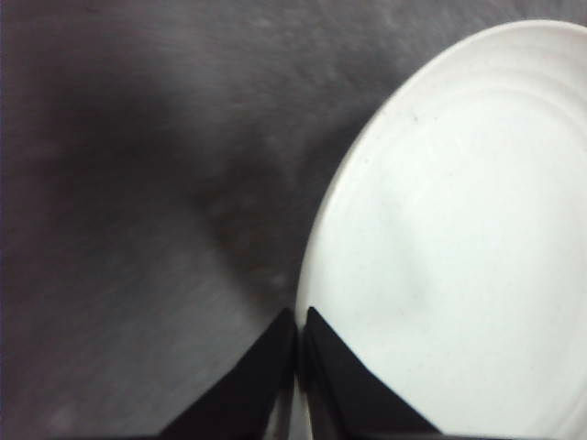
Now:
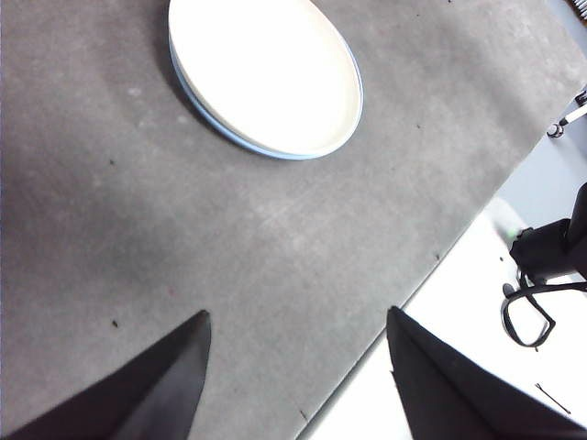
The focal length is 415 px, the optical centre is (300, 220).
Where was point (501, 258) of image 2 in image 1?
out of view
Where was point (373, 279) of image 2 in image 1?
out of view
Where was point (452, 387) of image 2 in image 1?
on the gripper
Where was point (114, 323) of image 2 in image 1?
out of view
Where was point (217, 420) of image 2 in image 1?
out of view
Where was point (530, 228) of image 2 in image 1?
out of view
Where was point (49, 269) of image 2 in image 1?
out of view
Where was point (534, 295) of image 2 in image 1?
out of view
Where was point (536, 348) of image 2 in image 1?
out of view
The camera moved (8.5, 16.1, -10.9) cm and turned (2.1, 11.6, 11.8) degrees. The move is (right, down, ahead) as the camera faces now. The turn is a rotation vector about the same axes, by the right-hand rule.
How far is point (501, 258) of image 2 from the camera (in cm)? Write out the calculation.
Same point in image 1: out of view, so can't triangulate
Depth ≈ 49.8 cm
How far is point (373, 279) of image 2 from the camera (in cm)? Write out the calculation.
Same point in image 1: out of view, so can't triangulate
Depth ≈ 40.3 cm
